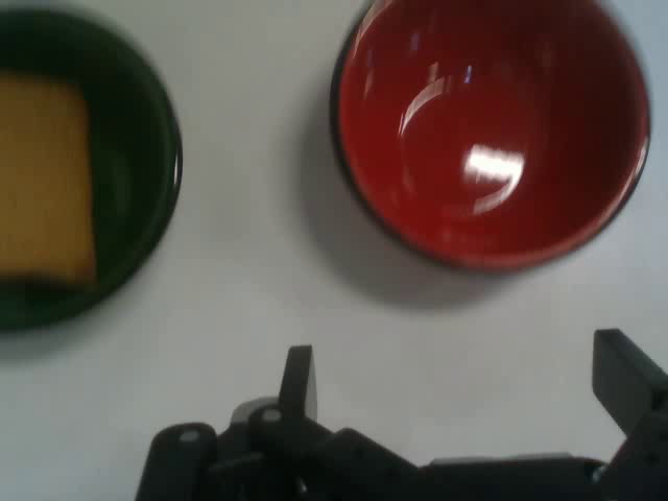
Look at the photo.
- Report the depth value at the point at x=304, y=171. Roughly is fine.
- 14 inches
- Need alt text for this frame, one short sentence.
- Wrist-camera view of a red bowl and a green bowl on a white surface above a black gripper.
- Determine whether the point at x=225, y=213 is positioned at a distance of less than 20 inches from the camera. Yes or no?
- yes
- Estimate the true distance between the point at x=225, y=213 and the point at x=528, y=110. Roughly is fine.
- 7 inches
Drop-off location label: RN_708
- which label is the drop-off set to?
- RN_708
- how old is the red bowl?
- Can't tell from the photo.
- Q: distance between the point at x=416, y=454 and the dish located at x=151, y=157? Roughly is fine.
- 8 inches
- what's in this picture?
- An empty red bowl sits on a white surface next to a green bowl holding a yellowish-orange block-like item, with black gripper fingers along the bottom edge.
